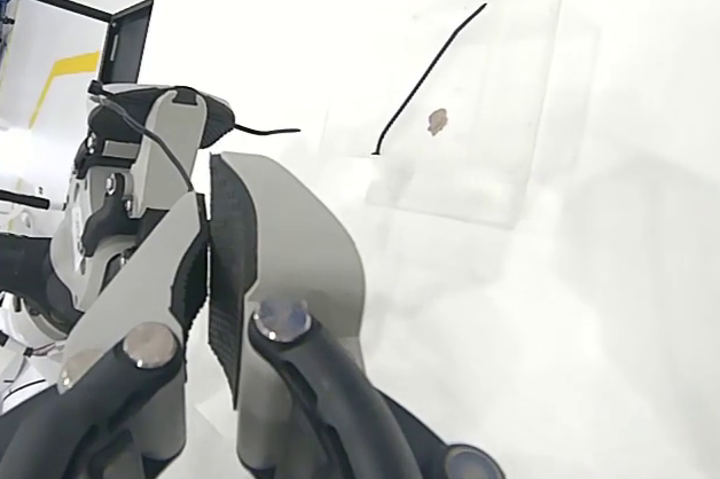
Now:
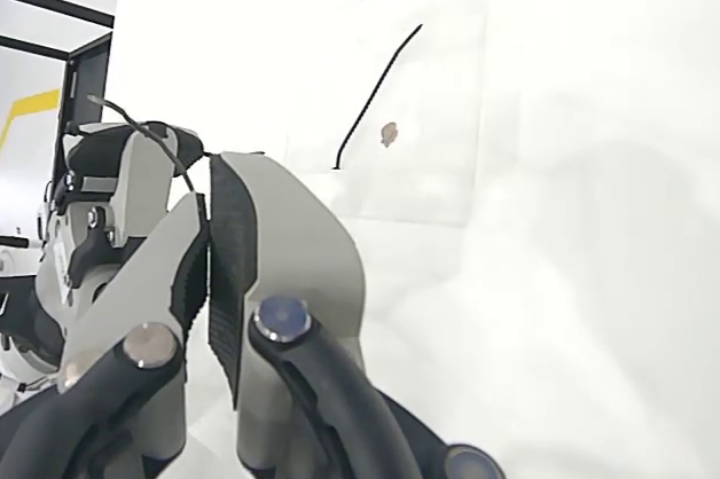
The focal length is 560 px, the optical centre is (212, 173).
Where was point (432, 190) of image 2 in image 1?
[479, 186]
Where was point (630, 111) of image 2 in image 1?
[718, 118]
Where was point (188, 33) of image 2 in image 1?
[231, 0]
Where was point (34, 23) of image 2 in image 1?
out of view
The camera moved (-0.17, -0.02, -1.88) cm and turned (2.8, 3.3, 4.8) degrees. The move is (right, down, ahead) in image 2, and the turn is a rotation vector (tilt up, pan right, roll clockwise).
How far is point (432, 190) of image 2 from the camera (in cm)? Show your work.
Same point in image 1: (479, 186)
Lens distortion: too large to triangulate
Depth by eye ≈ 29.0 cm
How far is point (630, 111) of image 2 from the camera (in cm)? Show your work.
Same point in image 1: (718, 118)
Lens distortion: too large to triangulate
Depth by eye ≈ 21.8 cm
